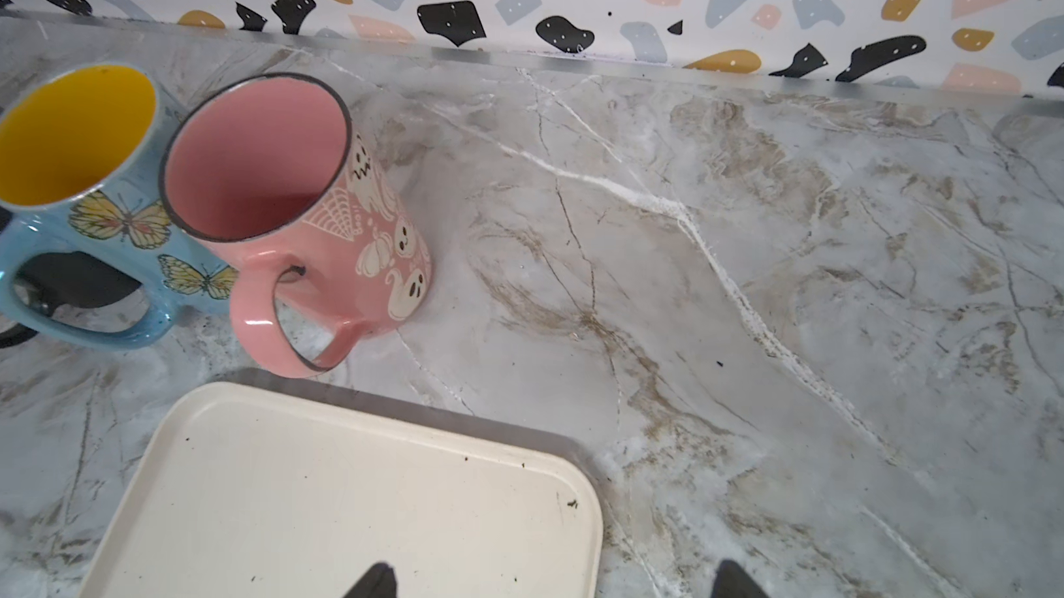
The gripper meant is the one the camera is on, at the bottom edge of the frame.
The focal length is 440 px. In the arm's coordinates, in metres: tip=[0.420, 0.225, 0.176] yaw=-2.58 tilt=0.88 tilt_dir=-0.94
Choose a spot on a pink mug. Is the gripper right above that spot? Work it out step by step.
Pink mug: at (274, 187)
Where the gripper would land: (574, 556)
Error right in the picture ≈ -0.156 m
Error up in the picture ≈ 0.175 m
Picture right, in the arm's axes = (cos(yaw), sin(yaw)) = (cos(-2.58), sin(-2.58)) = (-0.846, -0.533)
Picture up, in the arm's axes = (-sin(yaw), cos(yaw)) = (0.533, -0.846)
Move = error right × picture right + error up × picture up = -0.156 × (-0.846, -0.533) + 0.175 × (0.533, -0.846) = (0.225, -0.065) m
Goal = tip + move = (0.420, 0.225) + (0.225, -0.065) = (0.645, 0.160) m
Distance to move = √(0.225² + (-0.065)²) = 0.234 m
Lined up (within 0.02 m)? 0.234 ≥ 0.02, so no
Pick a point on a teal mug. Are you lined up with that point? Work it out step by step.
Teal mug: at (74, 146)
Where the gripper would land: (574, 556)
Error right in the picture ≈ -0.260 m
Error up in the picture ≈ 0.192 m
Picture right, in the arm's axes = (cos(yaw), sin(yaw)) = (cos(-2.58), sin(-2.58)) = (-0.846, -0.533)
Picture up, in the arm's axes = (-sin(yaw), cos(yaw)) = (0.533, -0.846)
Move = error right × picture right + error up × picture up = -0.260 × (-0.846, -0.533) + 0.192 × (0.533, -0.846) = (0.322, -0.024) m
Goal = tip + move = (0.420, 0.225) + (0.322, -0.024) = (0.742, 0.201) m
Distance to move = √(0.322² + (-0.024)²) = 0.323 m
Lined up (within 0.02 m)? 0.323 ≥ 0.02, so no
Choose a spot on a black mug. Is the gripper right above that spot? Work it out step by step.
Black mug: at (64, 279)
Where the gripper would land: (574, 556)
Error right in the picture ≈ -0.319 m
Error up in the picture ≈ 0.154 m
Picture right, in the arm's axes = (cos(yaw), sin(yaw)) = (cos(-2.58), sin(-2.58)) = (-0.846, -0.533)
Picture up, in the arm's axes = (-sin(yaw), cos(yaw)) = (0.533, -0.846)
Move = error right × picture right + error up × picture up = -0.319 × (-0.846, -0.533) + 0.154 × (0.533, -0.846) = (0.352, 0.040) m
Goal = tip + move = (0.420, 0.225) + (0.352, 0.040) = (0.772, 0.265) m
Distance to move = √(0.352² + 0.040²) = 0.354 m
Lined up (within 0.02 m)? 0.354 ≥ 0.02, so no
